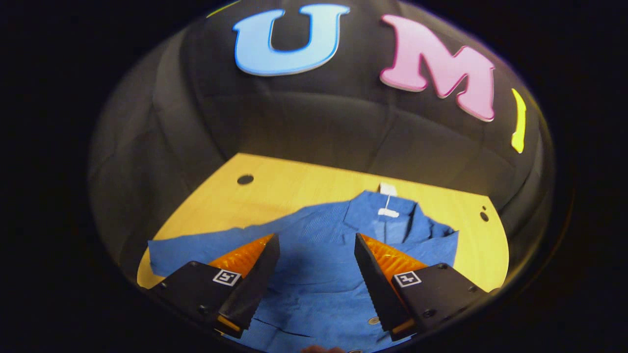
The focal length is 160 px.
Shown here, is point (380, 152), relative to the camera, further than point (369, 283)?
Yes

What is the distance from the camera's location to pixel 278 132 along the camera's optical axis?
0.491 metres

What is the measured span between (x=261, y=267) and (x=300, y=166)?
48.9cm

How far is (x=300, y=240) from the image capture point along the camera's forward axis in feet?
1.008

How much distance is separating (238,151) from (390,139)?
57.7 centimetres

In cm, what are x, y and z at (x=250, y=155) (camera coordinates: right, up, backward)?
(-27.5, 12.0, -61.8)

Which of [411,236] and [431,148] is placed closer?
[411,236]

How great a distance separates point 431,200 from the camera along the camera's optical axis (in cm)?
43.5

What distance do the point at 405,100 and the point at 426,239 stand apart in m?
0.393

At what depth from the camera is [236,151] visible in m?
0.606

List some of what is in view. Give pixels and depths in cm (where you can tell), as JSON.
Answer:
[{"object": "button", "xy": [374, 320]}, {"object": "outstretched sleeve", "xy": [196, 250], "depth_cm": 23.6}, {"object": "white tag", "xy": [387, 212], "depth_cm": 37.9}]

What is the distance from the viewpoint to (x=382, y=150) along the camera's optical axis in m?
0.446

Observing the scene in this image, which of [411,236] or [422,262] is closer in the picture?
[422,262]

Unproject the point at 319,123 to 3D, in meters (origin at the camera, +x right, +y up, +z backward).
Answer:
(0.010, 0.186, -0.432)

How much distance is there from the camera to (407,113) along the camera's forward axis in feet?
1.088

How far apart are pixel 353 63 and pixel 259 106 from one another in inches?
12.10

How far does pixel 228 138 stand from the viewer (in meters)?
0.549

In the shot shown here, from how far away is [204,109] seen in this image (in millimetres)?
442
